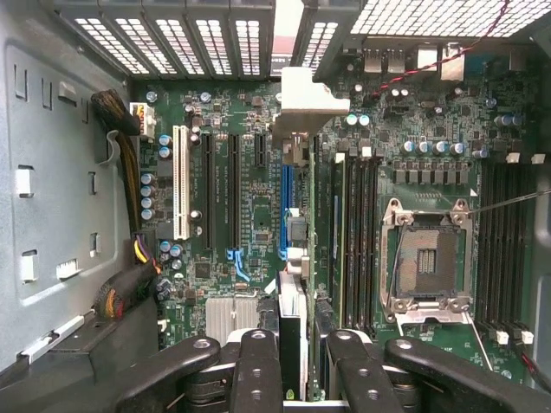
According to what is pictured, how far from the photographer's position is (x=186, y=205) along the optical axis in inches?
10.29

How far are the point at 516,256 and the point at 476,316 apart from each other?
0.059 metres

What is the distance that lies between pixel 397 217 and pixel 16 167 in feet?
0.804

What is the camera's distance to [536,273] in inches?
10.97

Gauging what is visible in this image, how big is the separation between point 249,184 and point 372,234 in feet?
0.346

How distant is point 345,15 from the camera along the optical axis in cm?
16.7

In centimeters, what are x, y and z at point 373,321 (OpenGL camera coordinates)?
(8.1, -9.5, -27.9)

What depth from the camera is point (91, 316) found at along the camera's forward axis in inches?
7.84

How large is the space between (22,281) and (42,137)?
6.8cm

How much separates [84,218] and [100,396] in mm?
149

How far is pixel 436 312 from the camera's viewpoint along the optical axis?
0.272 meters

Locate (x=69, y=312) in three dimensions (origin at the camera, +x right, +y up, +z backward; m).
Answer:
(-0.111, -0.057, -0.182)

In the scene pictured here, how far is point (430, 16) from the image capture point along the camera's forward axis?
210 millimetres

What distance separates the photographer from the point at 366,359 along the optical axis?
3.58 inches

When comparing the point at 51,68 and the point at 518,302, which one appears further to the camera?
the point at 518,302

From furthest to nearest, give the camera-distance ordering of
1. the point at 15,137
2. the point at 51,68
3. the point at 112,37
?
1. the point at 112,37
2. the point at 51,68
3. the point at 15,137

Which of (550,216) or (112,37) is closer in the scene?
(112,37)

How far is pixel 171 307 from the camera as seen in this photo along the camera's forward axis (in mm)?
273

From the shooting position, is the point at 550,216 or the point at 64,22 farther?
the point at 550,216

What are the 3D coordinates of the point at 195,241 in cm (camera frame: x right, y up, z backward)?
(-6.4, -2.8, -27.1)

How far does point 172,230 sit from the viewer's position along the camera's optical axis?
26.6 centimetres

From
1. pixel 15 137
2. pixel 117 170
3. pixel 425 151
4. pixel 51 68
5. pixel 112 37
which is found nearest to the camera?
pixel 15 137

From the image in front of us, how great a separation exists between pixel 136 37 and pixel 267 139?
11.4 centimetres
